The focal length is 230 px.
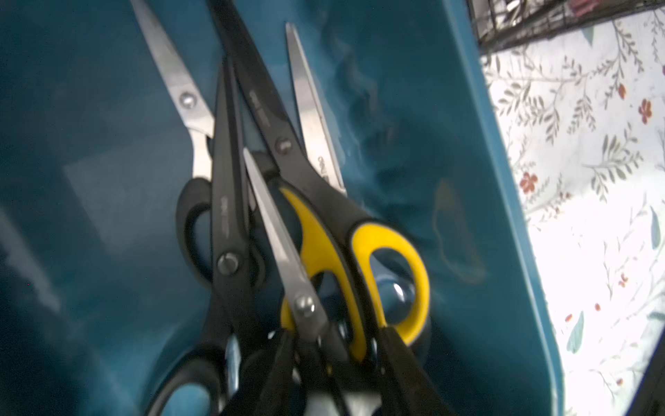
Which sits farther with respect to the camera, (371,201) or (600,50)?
(600,50)

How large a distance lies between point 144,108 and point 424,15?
10.1 centimetres

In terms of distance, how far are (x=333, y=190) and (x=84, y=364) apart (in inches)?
4.44

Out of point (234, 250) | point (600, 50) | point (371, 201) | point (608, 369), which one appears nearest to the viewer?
point (234, 250)

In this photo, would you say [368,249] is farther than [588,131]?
No

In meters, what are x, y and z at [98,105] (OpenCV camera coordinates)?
(-0.086, -0.035, 0.086)

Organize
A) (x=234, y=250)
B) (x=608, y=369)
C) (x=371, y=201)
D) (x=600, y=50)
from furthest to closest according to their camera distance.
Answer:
(x=608, y=369)
(x=600, y=50)
(x=371, y=201)
(x=234, y=250)

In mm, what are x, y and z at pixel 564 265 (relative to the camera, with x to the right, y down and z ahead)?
(161, 38, 161)

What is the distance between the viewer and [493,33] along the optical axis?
0.129 m

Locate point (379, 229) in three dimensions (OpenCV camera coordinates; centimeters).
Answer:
(1.8, 0.8, 9.1)

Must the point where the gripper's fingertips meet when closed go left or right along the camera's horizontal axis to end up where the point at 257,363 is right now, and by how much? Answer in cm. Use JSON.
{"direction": "left", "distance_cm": 2.4}

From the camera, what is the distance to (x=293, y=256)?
0.083m

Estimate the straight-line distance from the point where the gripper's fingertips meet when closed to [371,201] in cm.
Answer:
5.9

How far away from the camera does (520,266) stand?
2.65 inches

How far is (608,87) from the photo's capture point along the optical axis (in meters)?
0.160

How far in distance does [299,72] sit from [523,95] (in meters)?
0.137

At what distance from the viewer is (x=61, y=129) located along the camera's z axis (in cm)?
8.3

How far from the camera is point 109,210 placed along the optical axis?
3.49 inches

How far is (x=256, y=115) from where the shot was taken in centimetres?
9.0

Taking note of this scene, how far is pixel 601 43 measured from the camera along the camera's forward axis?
0.510 ft

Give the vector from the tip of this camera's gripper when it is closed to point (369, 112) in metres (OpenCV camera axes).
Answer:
(0.015, -0.087, 0.001)

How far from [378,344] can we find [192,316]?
77mm

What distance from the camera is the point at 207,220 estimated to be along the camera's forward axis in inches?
3.71

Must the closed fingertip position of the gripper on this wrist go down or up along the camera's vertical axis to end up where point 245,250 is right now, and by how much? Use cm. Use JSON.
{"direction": "up", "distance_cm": 3.6}

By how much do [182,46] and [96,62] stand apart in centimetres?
2.9

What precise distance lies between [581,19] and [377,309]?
207mm

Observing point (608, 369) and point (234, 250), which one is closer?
point (234, 250)
